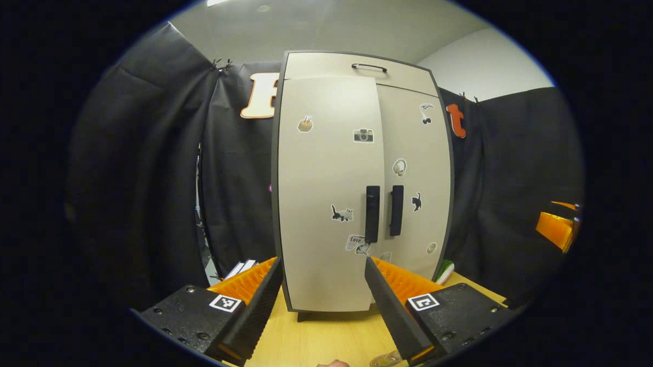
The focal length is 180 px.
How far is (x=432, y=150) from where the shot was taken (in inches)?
15.78

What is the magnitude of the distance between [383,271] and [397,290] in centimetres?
3.2

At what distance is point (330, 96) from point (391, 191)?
310mm

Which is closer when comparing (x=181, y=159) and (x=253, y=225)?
(x=181, y=159)

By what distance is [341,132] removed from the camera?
1.280 ft

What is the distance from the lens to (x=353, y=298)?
1.302 ft

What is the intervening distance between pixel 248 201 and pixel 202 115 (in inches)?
20.66

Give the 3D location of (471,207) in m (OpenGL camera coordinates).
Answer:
(0.854, -0.156, -0.753)

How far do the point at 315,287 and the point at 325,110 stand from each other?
0.525 m

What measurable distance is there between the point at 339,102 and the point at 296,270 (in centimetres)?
49.7

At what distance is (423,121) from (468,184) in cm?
67.0

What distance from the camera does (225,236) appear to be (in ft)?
2.273

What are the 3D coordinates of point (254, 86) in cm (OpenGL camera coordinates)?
(-35.7, 54.7, -68.6)

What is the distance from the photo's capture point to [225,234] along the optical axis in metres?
0.693

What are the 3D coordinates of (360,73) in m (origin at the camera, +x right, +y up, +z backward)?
(0.103, 0.369, -0.410)

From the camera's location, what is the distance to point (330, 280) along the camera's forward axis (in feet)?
1.302

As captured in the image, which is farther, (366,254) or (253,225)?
(253,225)

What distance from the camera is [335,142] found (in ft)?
1.279

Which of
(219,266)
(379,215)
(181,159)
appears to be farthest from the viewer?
(219,266)

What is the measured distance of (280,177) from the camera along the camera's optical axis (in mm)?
388

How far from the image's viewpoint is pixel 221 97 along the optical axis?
2.210 ft

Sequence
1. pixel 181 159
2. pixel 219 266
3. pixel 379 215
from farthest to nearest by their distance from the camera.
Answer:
1. pixel 219 266
2. pixel 181 159
3. pixel 379 215

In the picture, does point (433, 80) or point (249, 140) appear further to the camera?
point (249, 140)
